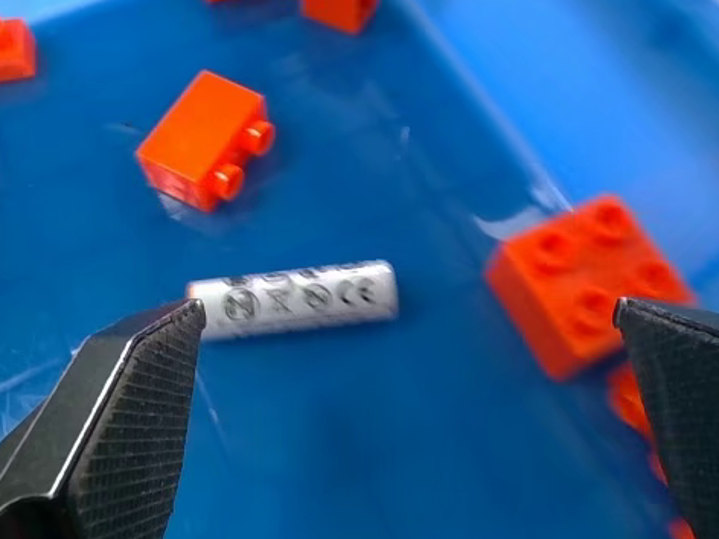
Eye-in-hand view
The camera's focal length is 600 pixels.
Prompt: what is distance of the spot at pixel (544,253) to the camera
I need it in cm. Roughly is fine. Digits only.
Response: 14

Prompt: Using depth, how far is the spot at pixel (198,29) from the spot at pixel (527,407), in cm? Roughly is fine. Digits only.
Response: 15

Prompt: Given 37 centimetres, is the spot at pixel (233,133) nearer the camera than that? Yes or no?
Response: yes

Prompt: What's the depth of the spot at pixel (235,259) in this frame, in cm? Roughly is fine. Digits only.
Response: 16

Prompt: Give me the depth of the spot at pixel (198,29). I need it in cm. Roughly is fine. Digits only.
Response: 19

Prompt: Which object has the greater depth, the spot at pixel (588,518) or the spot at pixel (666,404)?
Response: spot at pixel (588,518)

